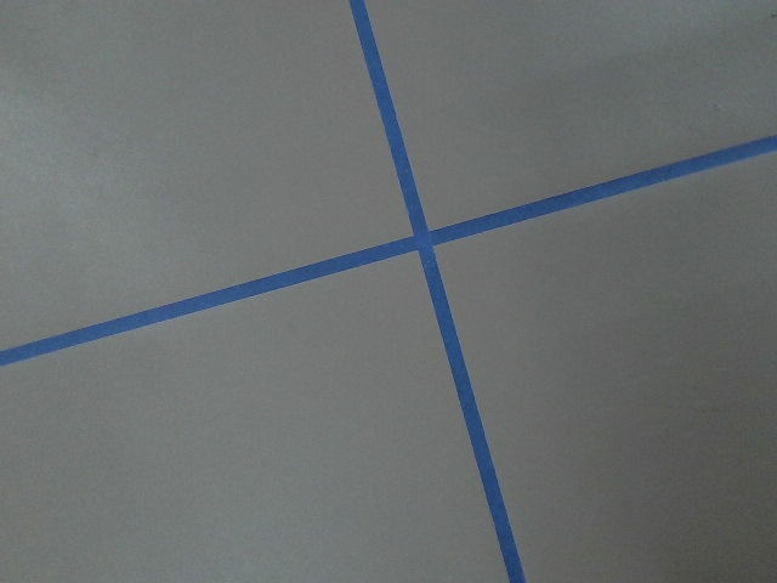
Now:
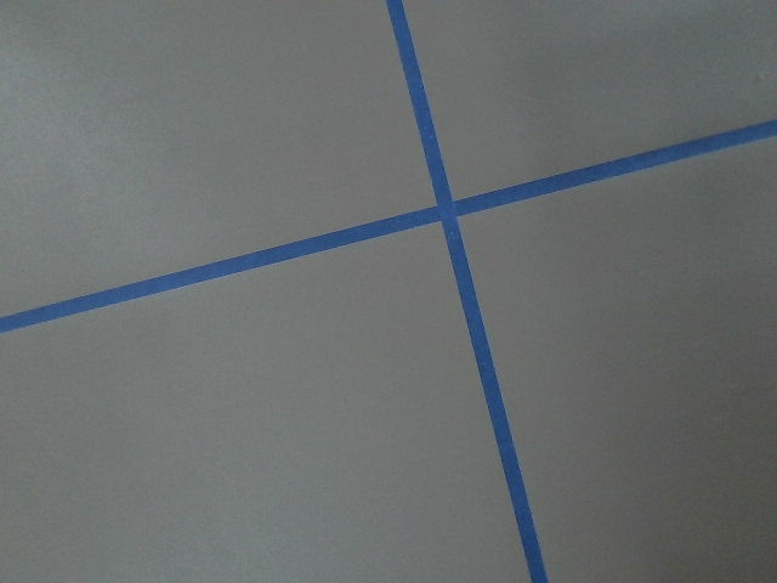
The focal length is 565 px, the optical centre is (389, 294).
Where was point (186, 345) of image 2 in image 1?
[176, 375]
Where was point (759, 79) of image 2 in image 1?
[717, 108]
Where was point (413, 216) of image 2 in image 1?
[391, 246]
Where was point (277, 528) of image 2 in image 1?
[266, 552]
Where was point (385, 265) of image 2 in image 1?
[365, 293]
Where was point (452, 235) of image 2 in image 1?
[428, 263]
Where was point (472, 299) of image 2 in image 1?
[450, 324]
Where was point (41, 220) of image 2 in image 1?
[36, 258]
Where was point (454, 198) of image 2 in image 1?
[430, 228]
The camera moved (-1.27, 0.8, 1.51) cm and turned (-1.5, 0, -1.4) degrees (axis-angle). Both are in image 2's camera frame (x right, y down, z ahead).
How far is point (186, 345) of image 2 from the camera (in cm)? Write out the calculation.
In image 1: (176, 375)
Lens distortion: small
With the camera's turn undone = (176, 375) rotated by (1.5, 0, 1.4) degrees = (175, 355)
Disparity in x = 175 - 186 = -11 px
Pixels from centre = 175 - 389 = -214 px
Depth = (focal length × move right - pixels from centre × move ahead) / disparity = (565 × (-1.27) - (-214) × 1.51) / (-11) = (-717.55 - (-323.14)) / (-11) = -394.41 / (-11) = 35.9 cm
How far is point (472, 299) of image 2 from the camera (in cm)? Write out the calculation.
In image 1: (450, 324)
Lens distortion: small
With the camera's turn undone = (450, 324) rotated by (1.5, 0, 1.4) degrees = (449, 311)
Disparity in x = 449 - 472 = -23 px
Pixels from centre = 449 - 389 = 60 px
Depth = (focal length × move right - pixels from centre × move ahead) / disparity = (565 × (-1.27) - 60 × 1.51) / (-23) = (-717.55 - 90.6) / (-23) = -808.15 / (-23) = 35.1 cm
